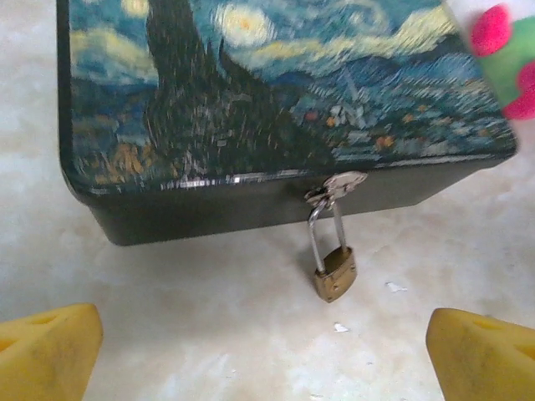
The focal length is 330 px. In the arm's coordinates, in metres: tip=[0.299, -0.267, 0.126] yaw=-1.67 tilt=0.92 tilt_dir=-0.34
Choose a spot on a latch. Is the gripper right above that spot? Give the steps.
Latch: at (337, 184)
Spot straight below the gripper: (206, 336)
Gap right in the image ≈ 0.046 m
Gap up in the image ≈ 0.068 m
Image right, in the arm's axes = (cos(yaw), sin(yaw)) = (cos(-1.67), sin(-1.67)) = (-0.099, -0.995)
Image up, in the arm's axes = (-sin(yaw), cos(yaw)) = (0.995, -0.099)
Move = gap right · image right + gap up · image up = 0.046 · (-0.099, -0.995) + 0.068 · (0.995, -0.099) = (0.063, -0.053) m
New position = tip + move = (0.299, -0.267) + (0.063, -0.053) = (0.362, -0.320) m
Length of the move = √(0.063² + (-0.053)²) = 0.082 m
Lined up (within 0.02 m)? 0.082 ≥ 0.02, so no
